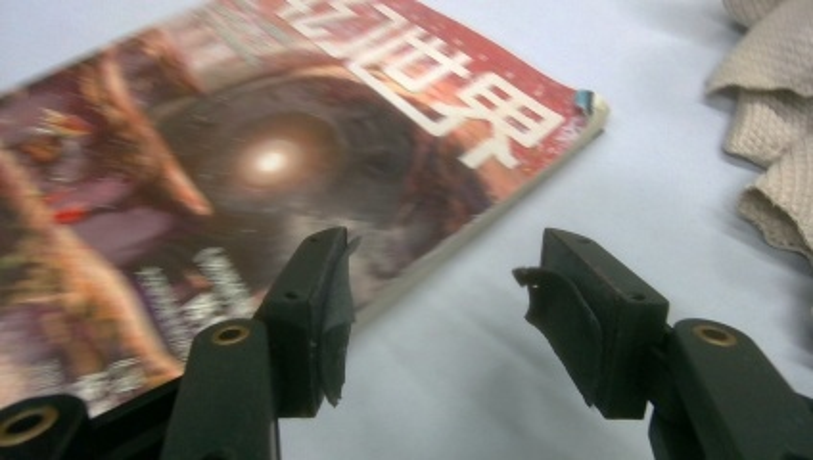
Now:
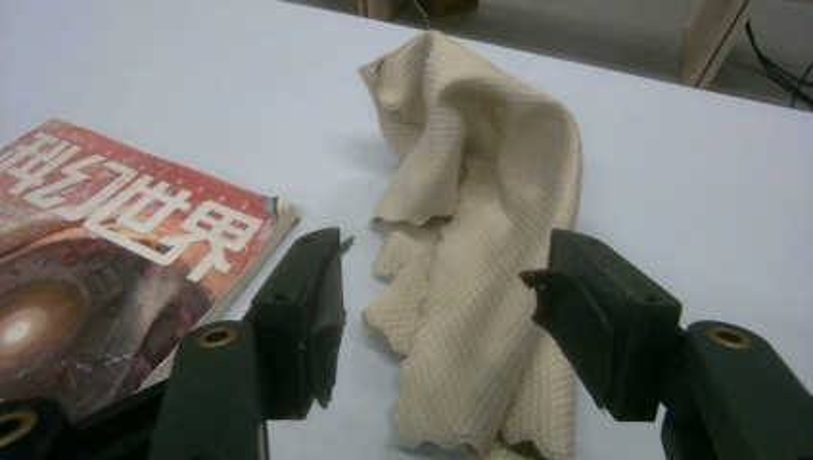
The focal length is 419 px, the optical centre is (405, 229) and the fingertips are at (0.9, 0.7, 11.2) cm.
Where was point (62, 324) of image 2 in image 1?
[316, 169]
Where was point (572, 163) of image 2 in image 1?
out of view
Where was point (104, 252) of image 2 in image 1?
[366, 100]
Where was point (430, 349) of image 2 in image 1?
out of view
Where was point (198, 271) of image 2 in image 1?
[475, 156]
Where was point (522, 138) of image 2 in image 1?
out of view
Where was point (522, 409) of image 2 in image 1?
out of view
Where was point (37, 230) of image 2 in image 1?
[300, 59]
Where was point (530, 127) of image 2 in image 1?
out of view
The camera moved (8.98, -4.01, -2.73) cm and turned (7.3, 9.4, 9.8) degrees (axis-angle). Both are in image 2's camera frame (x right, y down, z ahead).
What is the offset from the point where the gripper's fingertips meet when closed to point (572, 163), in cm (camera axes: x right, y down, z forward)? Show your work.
In image 1: out of view, so can't triangulate
Depth by eye ≈ 17.2 cm
Right of the camera = (x − centre x) × depth ÷ focal length = (572 − 405) × 17.2 ÷ 419 = 6.9 cm
Down from the camera = (y − centre y) × depth ÷ focal length = (163 − 229) × 17.2 ÷ 419 = -2.7 cm
From the fingertips = (right, down, depth) − fingertips = (6.9, -2.7, 17.2) − (0.9, 0.7, 11.2) = (6.0, -3.4, 6.0) cm
Is that point where the fingertips would close? no
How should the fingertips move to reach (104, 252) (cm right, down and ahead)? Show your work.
In image 1: (366, 100)
Lens distortion: small
With the camera's turn undone = (366, 100) rotated by (-7.3, -9.4, -9.8) degrees = (280, 167)
Disparity in x = 280 − 104 = 176 px
Pixels from centre = 280 − 405 = -125 px
Depth = (focal length × move right − pixels from centre × move ahead) ÷ disparity = (419 × 8.98 − (-125) × (-2.73)) ÷ 176 = (3762.62 − 341.25) ÷ 176 = 3421.37 ÷ 176 = 19.4 cm
Right of the camera ≈ -14.1 cm
Down from the camera ≈ 1.0 cm
From the fingertips = (right, down, depth) − fingertips = (-14.1, 1.0, 19.4) − (0.9, 0.7, 11.2) = (-15.0, 0.3, 8.2) cm
Is that point where the fingertips would close? no
